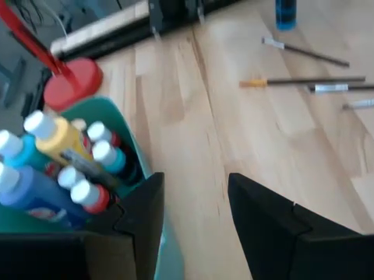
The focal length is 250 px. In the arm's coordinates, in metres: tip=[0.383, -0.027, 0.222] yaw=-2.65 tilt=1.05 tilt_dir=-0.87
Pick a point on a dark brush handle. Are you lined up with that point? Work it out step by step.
Dark brush handle: pixel (92, 169)
Where the gripper would land if it went straight down: (258, 277)
Offset right in the image ≈ -0.185 m
Offset up in the image ≈ 0.132 m
Image right, in the arm's axes = (cos(yaw), sin(yaw)) = (cos(-2.65), sin(-2.65)) = (-0.882, -0.472)
Image up, in the arm's axes = (-sin(yaw), cos(yaw)) = (0.472, -0.882)
Move = offset right · image right + offset up · image up = -0.185 · (-0.882, -0.472) + 0.132 · (0.472, -0.882) = (0.225, -0.029) m
Target = tip + move = (0.383, -0.027) + (0.225, -0.029) = (0.608, -0.056) m
Distance to move = √(0.225² + (-0.029)²) = 0.227 m
Lined up (within 0.02 m)? 0.227 ≥ 0.02, so no
